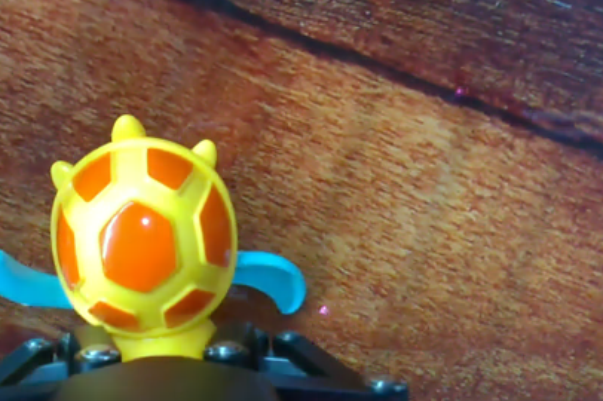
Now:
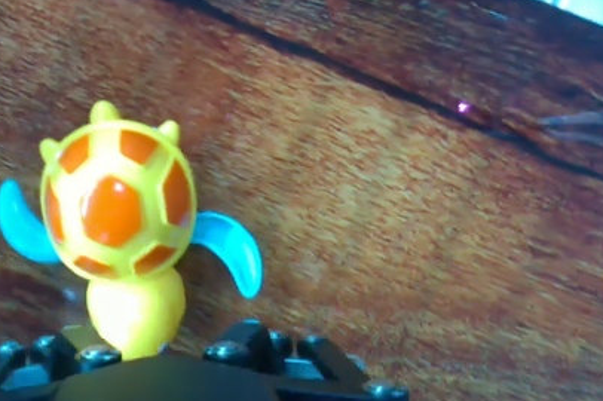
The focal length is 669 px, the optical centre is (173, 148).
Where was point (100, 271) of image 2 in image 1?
[123, 321]
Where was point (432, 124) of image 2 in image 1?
[497, 132]
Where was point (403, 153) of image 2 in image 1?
[465, 168]
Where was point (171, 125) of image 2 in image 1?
[205, 143]
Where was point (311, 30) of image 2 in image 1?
[351, 29]
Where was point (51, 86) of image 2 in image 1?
[54, 108]
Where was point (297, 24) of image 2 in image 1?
[336, 23]
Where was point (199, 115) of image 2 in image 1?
[228, 133]
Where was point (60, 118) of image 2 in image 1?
[67, 144]
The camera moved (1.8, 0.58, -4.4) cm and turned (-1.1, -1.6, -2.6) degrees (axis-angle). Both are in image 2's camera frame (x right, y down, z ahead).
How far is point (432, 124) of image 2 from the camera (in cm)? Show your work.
In image 1: (497, 132)
Lens distortion: small
Without the rotation = (497, 132) rotated by (1.1, 1.6, 2.6) degrees = (521, 134)
Disparity in x = 521 - 432 = 89 px
Pixels from centre = 521 - 173 = 348 px
Depth = (focal length × move right - pixels from centre × move ahead) / disparity = (669 × 1.8 - 348 × (-4.4)) / 89 = (1204.2 - (-1531.2)) / 89 = 2735.4 / 89 = 30.7 cm
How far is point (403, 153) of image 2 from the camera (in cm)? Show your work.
In image 1: (465, 168)
Lens distortion: small
Without the rotation = (465, 168) rotated by (1.1, 1.6, 2.6) degrees = (486, 169)
Disparity in x = 486 - 403 = 83 px
Pixels from centre = 486 - 173 = 313 px
Depth = (focal length × move right - pixels from centre × move ahead) / disparity = (669 × 1.8 - 313 × (-4.4)) / 83 = (1204.2 - (-1377.2)) / 83 = 2581.4 / 83 = 31.1 cm
